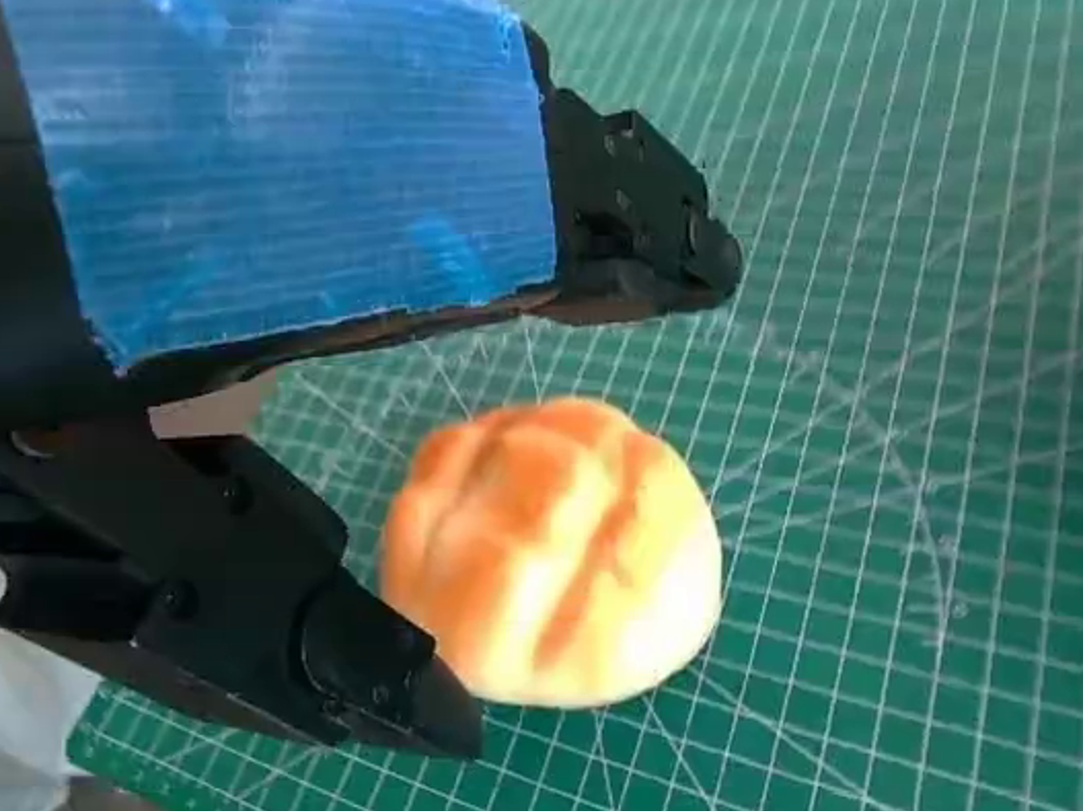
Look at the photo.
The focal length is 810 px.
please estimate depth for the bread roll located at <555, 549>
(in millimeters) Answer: ~167 mm
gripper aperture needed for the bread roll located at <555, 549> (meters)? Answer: ~0.076 m
